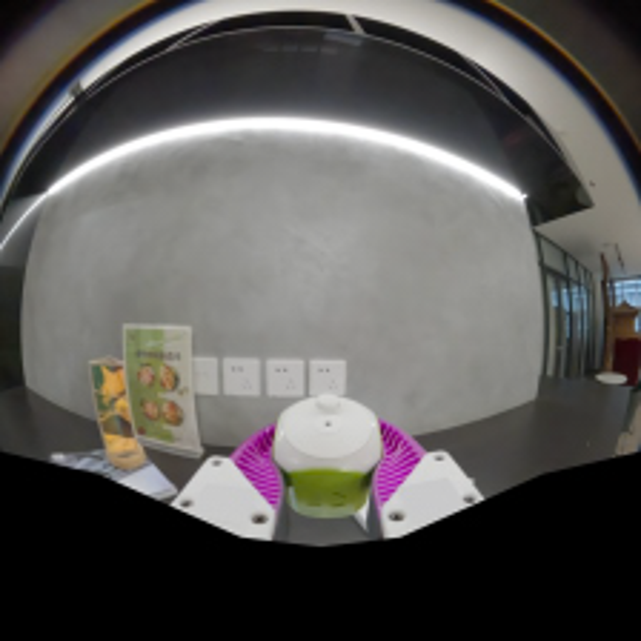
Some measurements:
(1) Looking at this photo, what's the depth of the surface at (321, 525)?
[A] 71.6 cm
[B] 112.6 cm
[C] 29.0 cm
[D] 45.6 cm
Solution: C
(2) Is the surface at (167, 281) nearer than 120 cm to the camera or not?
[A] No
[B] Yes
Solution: B
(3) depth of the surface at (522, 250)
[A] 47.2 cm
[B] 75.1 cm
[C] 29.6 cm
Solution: B
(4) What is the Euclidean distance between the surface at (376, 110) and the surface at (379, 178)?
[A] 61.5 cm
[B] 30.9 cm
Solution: B
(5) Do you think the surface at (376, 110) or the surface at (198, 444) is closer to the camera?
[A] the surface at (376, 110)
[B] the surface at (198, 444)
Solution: B
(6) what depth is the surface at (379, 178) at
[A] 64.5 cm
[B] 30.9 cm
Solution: A
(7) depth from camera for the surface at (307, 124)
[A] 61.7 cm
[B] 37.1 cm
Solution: A
